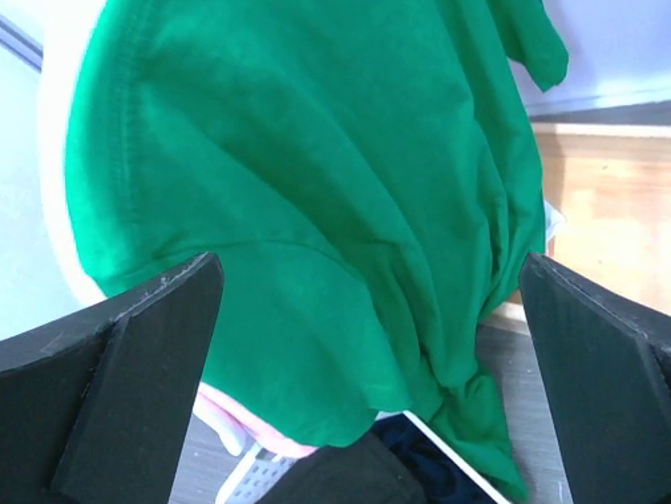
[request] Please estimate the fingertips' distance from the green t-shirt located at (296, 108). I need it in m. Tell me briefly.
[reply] From the end effector fingertips to the green t-shirt located at (296, 108) it is 0.133 meters.
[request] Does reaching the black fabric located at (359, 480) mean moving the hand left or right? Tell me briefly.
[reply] In this image, the black fabric located at (359, 480) sits on the gripper's left.
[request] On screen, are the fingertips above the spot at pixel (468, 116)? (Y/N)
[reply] N.
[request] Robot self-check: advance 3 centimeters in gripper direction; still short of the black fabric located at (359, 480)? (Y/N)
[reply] N.
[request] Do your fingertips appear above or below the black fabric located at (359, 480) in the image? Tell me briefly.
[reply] The fingertips appear above the black fabric located at (359, 480) in the image.
